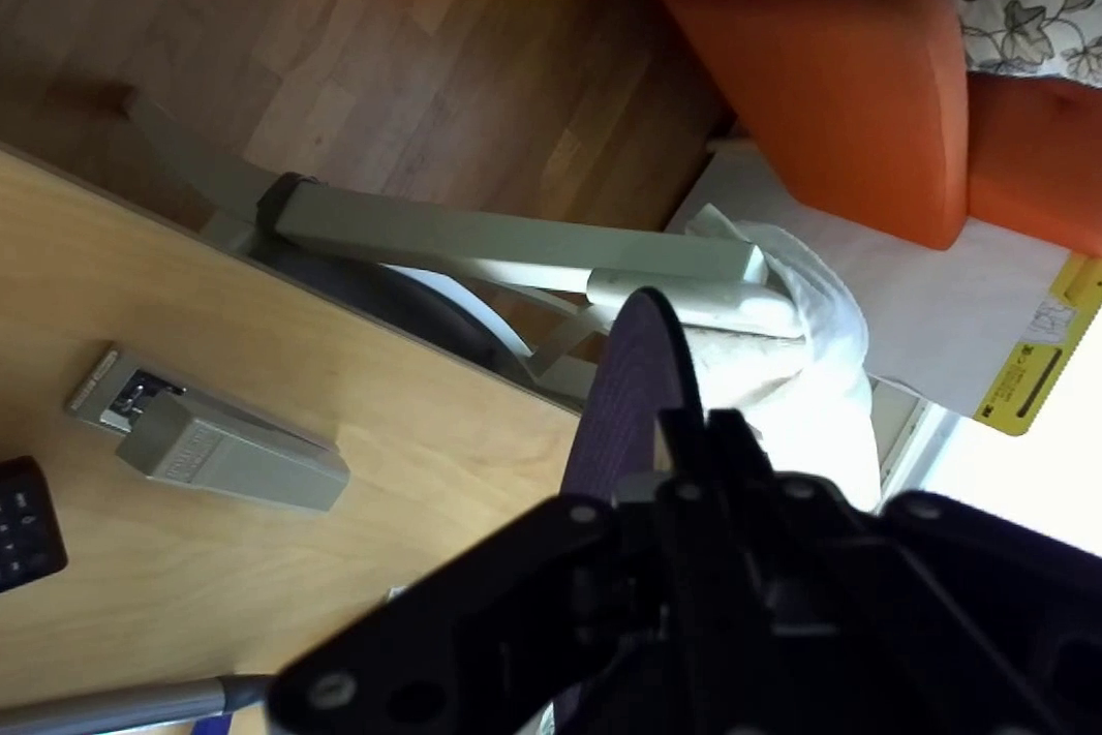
the grey stapler max extent	13.9 cm
the grey stapler distance from viewpoint	34.5 cm
